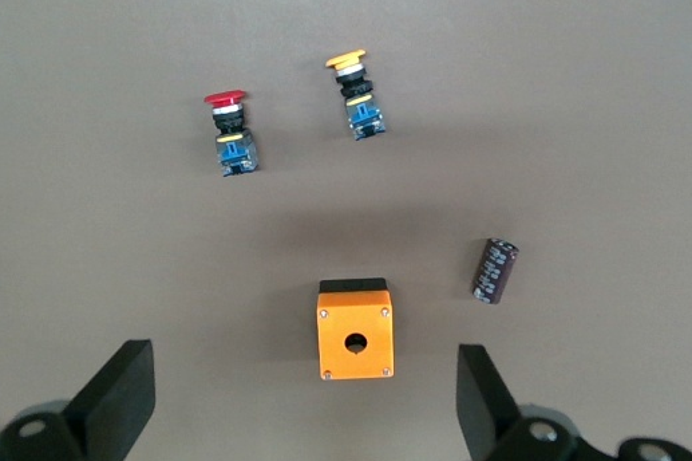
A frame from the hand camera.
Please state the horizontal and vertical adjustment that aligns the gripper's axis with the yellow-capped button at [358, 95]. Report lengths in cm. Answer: Right by 2.6 centimeters, up by 8.9 centimeters
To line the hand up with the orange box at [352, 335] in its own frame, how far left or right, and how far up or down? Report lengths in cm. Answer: Right by 2.2 centimeters, down by 14.8 centimeters
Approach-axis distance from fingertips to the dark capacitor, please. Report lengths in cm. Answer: 35.2 centimeters
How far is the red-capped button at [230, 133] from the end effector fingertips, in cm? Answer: 35.2 centimeters
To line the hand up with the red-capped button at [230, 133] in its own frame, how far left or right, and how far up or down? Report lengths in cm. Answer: Left by 9.3 centimeters, up by 5.4 centimeters
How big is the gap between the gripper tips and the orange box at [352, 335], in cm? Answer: 37.1 centimeters
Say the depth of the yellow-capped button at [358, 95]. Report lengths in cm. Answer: 48.1 centimeters
